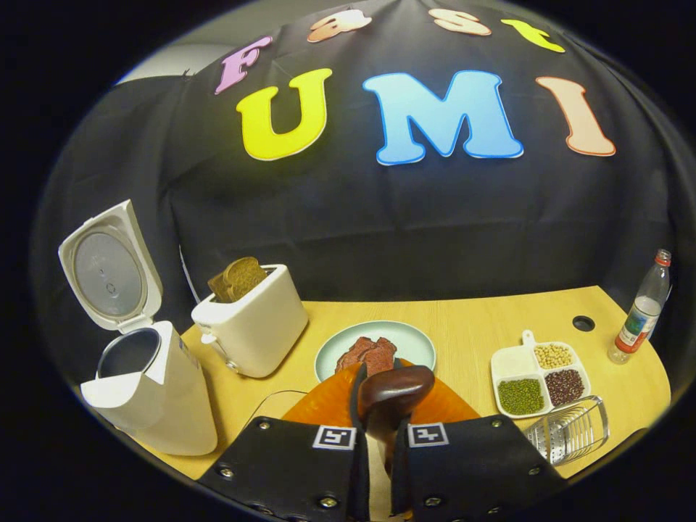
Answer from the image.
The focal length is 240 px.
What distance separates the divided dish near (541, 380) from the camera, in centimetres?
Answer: 20
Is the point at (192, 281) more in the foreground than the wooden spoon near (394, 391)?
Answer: no
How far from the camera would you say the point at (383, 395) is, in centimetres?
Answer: 8
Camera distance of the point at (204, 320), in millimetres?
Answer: 314
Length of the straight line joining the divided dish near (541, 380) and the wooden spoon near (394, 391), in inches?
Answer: 12
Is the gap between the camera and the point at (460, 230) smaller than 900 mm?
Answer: yes
